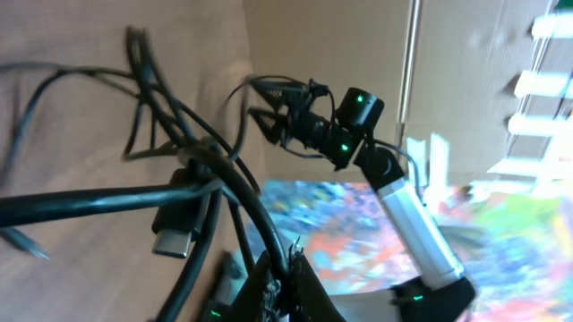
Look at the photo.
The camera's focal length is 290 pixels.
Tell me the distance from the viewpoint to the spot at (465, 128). 851 mm
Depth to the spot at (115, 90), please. 347 mm
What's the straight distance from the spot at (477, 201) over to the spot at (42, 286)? 1117 mm
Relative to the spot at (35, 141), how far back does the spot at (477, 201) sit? 713 mm
